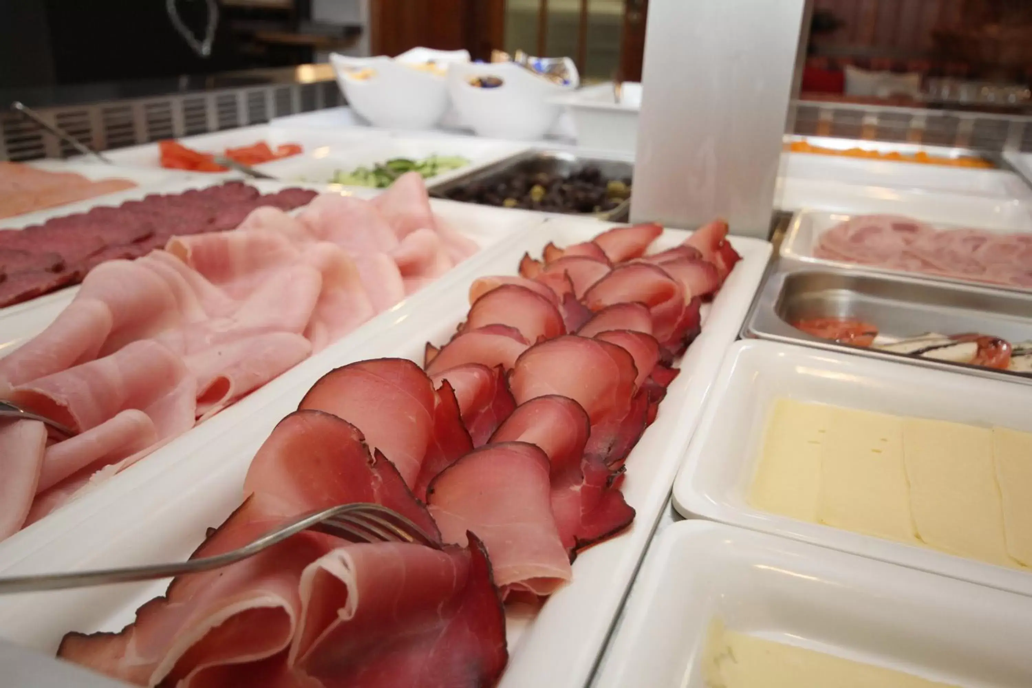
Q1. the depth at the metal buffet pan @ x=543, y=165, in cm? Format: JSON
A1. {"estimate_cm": 91.0}

